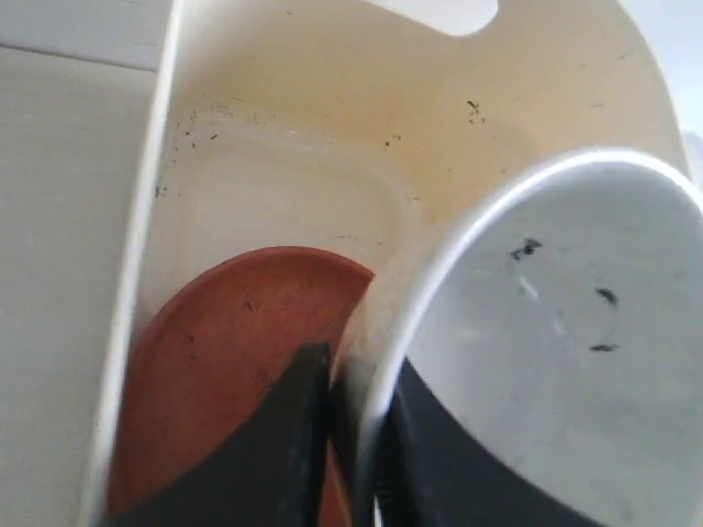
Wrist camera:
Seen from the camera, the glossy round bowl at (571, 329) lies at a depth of 16.0 centimeters.
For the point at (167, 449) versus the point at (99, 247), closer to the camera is the point at (167, 449).
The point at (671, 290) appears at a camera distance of 14.4 centimeters.
